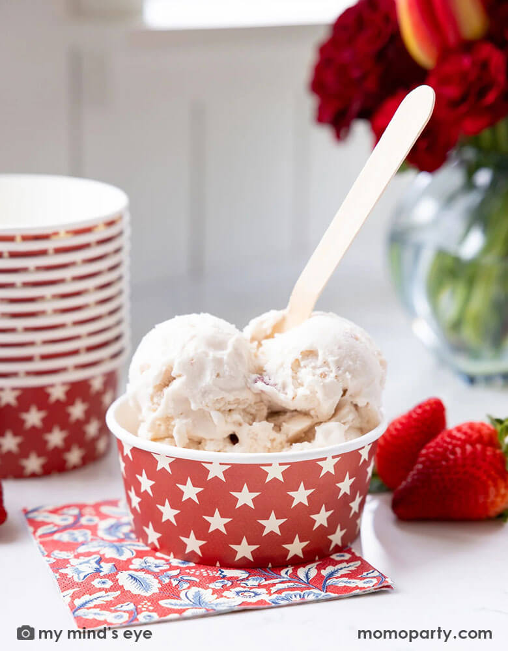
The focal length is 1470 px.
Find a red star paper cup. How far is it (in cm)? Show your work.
Pixel: (243, 497)
Opposite edges: (126, 487), (362, 507)
Apparent span = √((362 - 126)² + (507 - 487)²) = 237 px
Actual span ≈ 8.2 cm
Distance from the camera = focal length · actual span / apparent span = 1470 · 8.2 / 237 = 50.9 cm
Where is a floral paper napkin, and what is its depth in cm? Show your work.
Pixel: (168, 581)
Opposite edges: (40, 552), (389, 586)
Apparent span = √((389 - 40)² + (586 - 552)²) = 351 px
Actual span ≈ 11.9 cm
Distance from the camera = focal length · actual span / apparent span = 1470 · 11.9 / 351 = 49.8 cm
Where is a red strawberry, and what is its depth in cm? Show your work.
Pixel: (408, 440)
Opposite edges: (380, 477), (438, 398)
Apparent span = √((438 - 380)² + (477 - 398)²) = 98 px
Actual span ≈ 3.8 cm
Distance from the camera = focal length · actual span / apparent span = 1470 · 3.8 / 98 = 57.0 cm
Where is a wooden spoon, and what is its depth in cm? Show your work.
Pixel: (360, 203)
Opposite edges: (282, 330), (428, 86)
Apparent span = √((428 - 282)² + (330 - 86)²) = 284 px
Actual span ≈ 10.0 cm
Distance from the camera = focal length · actual span / apparent span = 1470 · 10.0 / 284 = 51.8 cm
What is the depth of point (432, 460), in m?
0.542
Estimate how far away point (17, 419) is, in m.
0.591
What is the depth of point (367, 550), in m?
0.530
